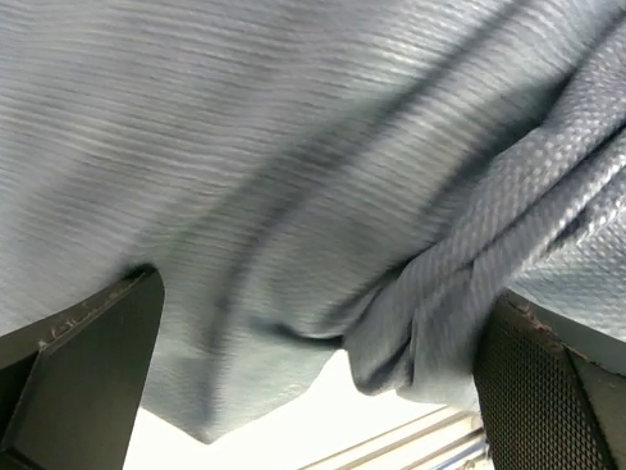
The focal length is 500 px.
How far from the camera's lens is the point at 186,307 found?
5.65 inches

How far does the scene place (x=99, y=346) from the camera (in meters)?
0.11

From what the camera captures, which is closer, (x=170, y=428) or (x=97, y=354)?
(x=97, y=354)

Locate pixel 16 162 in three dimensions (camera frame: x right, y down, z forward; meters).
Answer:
(-0.083, -0.020, 0.135)

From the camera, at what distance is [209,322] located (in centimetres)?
14.4

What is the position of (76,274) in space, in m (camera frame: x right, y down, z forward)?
(-0.067, 0.011, 0.140)

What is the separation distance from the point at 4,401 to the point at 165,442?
224 millimetres

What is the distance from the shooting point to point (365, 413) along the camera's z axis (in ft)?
1.24

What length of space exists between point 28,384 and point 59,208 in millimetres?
68

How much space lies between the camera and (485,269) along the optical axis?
0.12m

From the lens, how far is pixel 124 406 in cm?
12.2

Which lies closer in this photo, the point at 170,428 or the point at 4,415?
the point at 4,415

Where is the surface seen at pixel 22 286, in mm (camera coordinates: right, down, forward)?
(-85, 15, 144)

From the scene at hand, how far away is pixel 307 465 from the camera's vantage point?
354mm

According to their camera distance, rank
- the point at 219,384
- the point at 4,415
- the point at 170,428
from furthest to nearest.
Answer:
1. the point at 170,428
2. the point at 219,384
3. the point at 4,415

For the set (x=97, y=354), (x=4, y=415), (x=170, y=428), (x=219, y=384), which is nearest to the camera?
(x=4, y=415)

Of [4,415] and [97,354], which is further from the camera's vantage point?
[97,354]

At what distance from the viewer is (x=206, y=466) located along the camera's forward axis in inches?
11.78

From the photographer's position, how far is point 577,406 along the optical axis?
0.271 feet

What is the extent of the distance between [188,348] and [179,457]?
170 mm

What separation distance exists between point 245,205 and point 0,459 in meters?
0.08

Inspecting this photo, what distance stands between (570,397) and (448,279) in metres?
0.04

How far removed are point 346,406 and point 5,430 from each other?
1.024ft
